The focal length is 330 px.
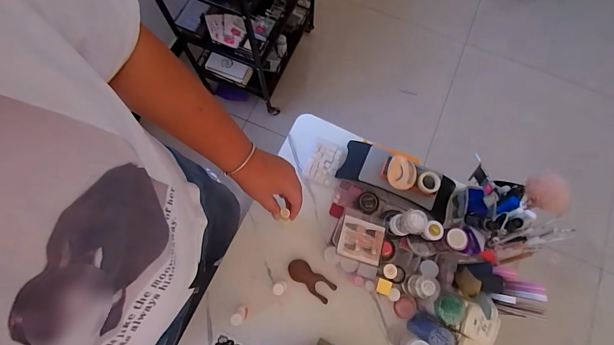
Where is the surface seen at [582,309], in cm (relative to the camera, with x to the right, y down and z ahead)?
(101.4, 50.3, 126.8)

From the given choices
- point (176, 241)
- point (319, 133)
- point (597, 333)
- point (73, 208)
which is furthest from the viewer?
point (597, 333)

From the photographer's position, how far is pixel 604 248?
161.1cm

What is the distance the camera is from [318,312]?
23.64 inches

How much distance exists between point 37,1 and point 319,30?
5.113 feet

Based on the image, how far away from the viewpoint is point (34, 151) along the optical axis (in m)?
0.19

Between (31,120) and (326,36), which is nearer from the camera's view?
(31,120)

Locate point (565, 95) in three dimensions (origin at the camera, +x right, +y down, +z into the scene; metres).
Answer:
(1.226, -0.366, 1.581)

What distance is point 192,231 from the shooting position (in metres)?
0.44

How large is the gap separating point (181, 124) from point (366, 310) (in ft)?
1.46

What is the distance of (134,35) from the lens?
37.4cm

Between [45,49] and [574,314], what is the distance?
1.70 m

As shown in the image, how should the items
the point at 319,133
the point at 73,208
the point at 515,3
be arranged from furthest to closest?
1. the point at 515,3
2. the point at 319,133
3. the point at 73,208

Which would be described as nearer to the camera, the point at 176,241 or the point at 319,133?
the point at 176,241

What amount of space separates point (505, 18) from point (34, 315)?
77.29 inches

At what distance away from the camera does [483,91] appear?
161.8cm

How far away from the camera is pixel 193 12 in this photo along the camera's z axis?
3.479 ft

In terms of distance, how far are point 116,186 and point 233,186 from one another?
0.73 m

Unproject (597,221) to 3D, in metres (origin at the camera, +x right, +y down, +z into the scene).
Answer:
(1.362, 0.229, 1.598)

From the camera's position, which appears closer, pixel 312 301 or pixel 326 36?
pixel 312 301

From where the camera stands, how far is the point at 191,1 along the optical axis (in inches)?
40.96

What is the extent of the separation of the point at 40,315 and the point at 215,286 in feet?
1.40

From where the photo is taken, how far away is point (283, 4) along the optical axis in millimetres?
1156
